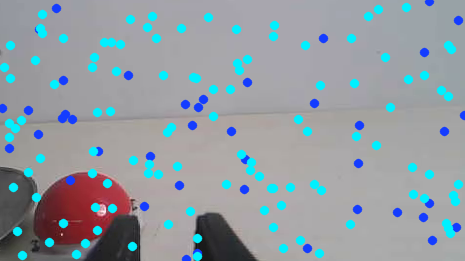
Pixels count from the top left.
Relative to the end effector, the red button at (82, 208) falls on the left.
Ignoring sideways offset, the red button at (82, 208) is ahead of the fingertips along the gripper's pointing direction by 26.3 cm.
